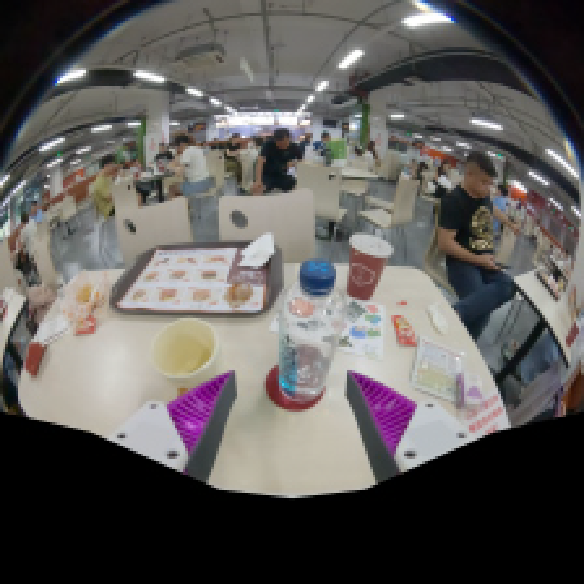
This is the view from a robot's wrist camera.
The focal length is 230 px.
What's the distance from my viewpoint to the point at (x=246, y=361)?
about 36 centimetres
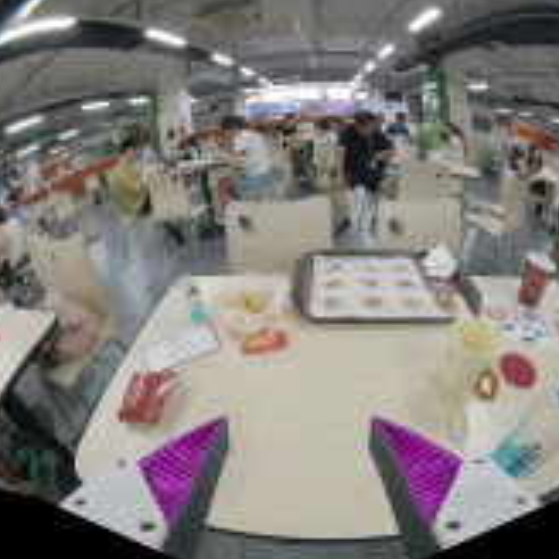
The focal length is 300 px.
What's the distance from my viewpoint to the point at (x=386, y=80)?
about 574 centimetres
